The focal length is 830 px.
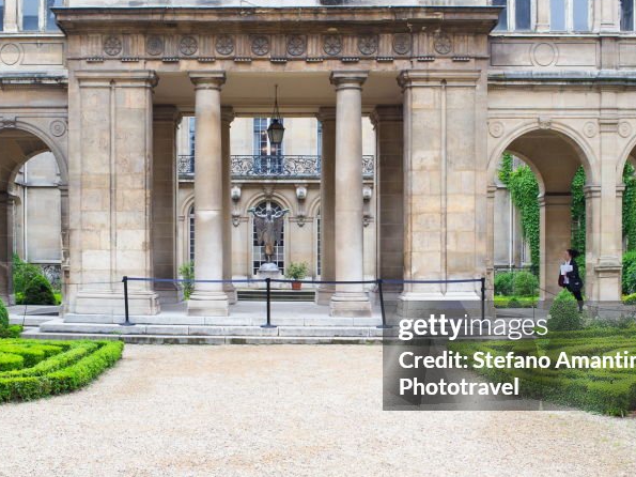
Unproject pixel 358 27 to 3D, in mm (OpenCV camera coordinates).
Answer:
(860, -4519, 17915)

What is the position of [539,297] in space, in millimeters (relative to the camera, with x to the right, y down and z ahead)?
(6516, 1758, 24769)

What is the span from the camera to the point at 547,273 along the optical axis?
78.8 feet

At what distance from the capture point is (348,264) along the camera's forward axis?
704 inches

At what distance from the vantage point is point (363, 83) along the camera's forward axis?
18570 millimetres

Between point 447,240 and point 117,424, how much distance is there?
35.4 ft

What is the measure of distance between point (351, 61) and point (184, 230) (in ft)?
58.4

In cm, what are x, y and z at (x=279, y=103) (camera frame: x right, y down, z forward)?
(-102, -354, 2174)

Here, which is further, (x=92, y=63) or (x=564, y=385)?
(x=92, y=63)

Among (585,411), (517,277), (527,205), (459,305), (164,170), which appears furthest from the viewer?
(527,205)

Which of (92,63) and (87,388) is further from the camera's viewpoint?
(92,63)

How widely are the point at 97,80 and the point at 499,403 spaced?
11733 mm

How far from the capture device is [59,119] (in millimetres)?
19688

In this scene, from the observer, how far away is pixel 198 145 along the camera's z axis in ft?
58.9

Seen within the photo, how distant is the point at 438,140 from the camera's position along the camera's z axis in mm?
18135

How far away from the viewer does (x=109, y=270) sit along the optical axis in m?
17.8

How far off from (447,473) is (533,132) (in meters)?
15.4

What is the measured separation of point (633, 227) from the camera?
1162 inches

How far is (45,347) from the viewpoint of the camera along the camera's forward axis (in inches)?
480

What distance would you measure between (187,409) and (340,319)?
311 inches

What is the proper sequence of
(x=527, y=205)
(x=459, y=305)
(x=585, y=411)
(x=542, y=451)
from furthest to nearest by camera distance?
1. (x=527, y=205)
2. (x=459, y=305)
3. (x=585, y=411)
4. (x=542, y=451)

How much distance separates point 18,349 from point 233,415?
417 cm

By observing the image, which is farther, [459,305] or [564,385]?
[459,305]
